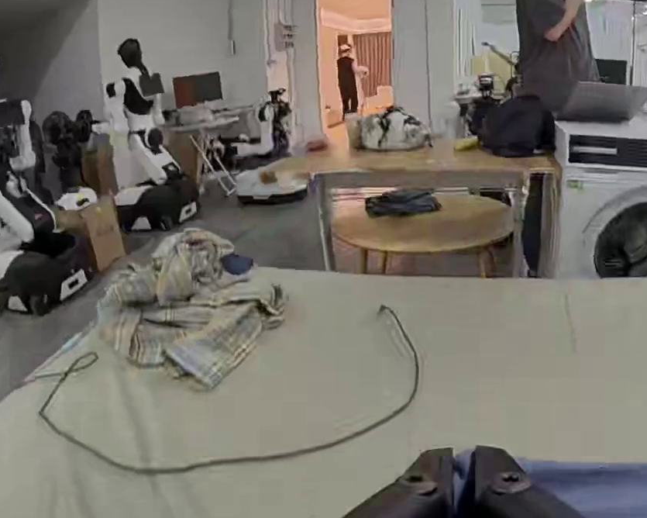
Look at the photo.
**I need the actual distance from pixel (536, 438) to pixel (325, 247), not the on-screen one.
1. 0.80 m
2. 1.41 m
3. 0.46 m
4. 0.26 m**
2.

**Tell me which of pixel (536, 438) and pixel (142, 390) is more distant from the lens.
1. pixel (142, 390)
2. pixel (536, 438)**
1.

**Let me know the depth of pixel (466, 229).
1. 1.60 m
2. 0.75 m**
1.

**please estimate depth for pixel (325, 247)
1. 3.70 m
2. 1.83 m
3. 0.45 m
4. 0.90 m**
2.

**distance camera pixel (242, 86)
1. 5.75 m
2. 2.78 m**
1.

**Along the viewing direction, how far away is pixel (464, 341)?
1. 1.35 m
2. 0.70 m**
2.

